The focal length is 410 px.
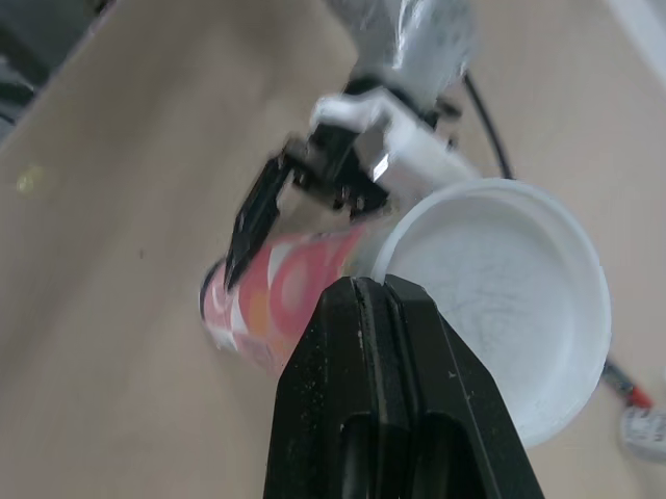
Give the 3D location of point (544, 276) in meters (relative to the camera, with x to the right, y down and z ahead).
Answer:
(0.059, 0.007, 0.114)

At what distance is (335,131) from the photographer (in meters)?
0.185

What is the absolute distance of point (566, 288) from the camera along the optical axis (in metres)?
0.114

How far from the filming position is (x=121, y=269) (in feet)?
0.706

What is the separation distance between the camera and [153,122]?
0.755ft

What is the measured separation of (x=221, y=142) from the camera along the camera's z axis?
0.249 m

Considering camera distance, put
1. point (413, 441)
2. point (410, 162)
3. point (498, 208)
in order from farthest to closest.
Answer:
point (410, 162) > point (498, 208) > point (413, 441)

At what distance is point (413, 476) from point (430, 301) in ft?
0.098

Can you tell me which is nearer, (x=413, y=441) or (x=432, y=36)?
(x=413, y=441)

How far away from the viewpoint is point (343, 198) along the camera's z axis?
0.224 meters

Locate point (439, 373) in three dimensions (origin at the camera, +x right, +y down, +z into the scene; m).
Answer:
(0.016, 0.019, 0.062)

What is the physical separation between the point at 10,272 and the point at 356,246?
17.9cm

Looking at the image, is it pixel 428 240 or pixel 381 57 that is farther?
pixel 381 57

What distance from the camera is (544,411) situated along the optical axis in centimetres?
11.0

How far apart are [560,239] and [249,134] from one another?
0.663 feet

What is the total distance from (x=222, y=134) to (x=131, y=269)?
0.097 metres

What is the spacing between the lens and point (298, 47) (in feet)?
0.931

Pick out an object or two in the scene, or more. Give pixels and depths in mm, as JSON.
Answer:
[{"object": "tube", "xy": [275, 301], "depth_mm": 150}, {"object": "lid", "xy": [498, 301], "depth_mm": 115}]
